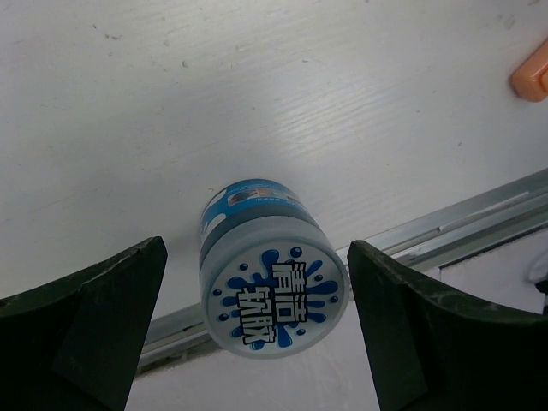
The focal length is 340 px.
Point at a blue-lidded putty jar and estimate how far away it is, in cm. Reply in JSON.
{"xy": [275, 282], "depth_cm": 13.7}
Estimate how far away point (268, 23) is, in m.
0.162
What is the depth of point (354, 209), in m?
0.212
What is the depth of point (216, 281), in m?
0.130
